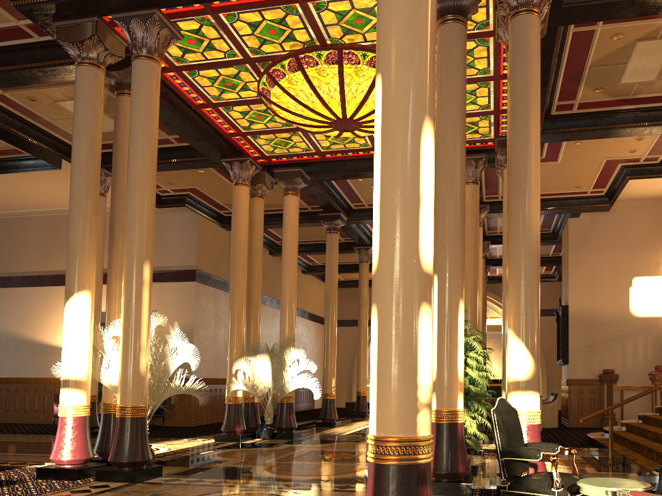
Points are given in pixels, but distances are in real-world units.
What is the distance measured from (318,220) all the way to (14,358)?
32.1 feet

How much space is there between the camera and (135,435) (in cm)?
722

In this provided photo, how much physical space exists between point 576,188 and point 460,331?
33.7 feet

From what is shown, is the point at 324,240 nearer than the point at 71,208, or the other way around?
the point at 71,208

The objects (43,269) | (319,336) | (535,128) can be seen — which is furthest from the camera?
(319,336)

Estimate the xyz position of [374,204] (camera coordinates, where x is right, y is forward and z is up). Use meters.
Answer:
(0.25, 3.45, 0.24)

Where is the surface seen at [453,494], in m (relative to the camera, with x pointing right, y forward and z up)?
(1.33, 5.91, -2.60)

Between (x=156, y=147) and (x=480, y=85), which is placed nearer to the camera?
(x=156, y=147)

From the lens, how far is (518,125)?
22.1 feet

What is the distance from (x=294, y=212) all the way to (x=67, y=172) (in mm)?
6078

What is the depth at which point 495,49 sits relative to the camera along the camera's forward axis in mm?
9251

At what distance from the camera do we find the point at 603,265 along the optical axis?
16194 mm

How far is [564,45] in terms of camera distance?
9.16m

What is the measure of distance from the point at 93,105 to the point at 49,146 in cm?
530

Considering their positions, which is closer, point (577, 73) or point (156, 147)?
point (156, 147)

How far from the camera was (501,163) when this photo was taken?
1228 cm

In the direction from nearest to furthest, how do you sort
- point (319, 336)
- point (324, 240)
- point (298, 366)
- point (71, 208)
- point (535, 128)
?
point (535, 128) → point (71, 208) → point (298, 366) → point (324, 240) → point (319, 336)

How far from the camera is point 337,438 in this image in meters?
12.4

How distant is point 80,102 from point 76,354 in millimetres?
3278

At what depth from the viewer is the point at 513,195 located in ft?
21.7

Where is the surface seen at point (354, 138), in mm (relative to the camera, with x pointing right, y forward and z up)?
(459, 12632, 2186)

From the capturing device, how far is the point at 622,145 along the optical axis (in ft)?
41.2

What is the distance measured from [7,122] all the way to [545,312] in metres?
22.4
